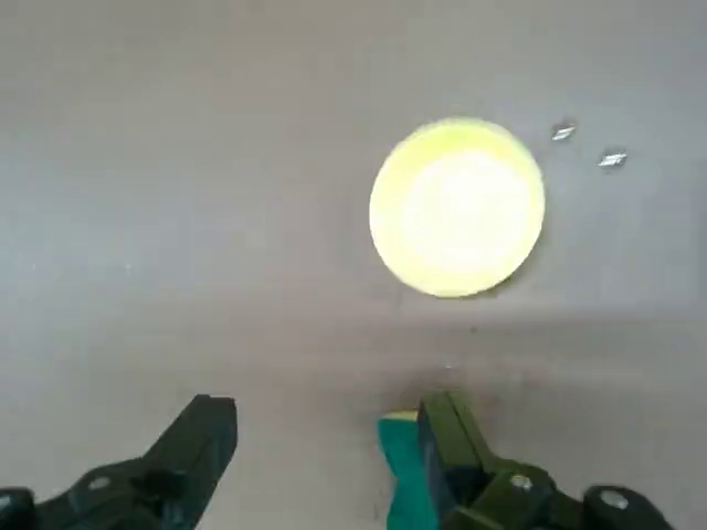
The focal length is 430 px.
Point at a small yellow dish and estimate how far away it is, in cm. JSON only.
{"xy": [455, 208], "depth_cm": 33.2}
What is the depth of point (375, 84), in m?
0.359
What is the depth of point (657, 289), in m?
0.288
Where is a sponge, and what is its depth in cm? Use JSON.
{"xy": [400, 476], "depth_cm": 33.0}
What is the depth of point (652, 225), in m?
0.288
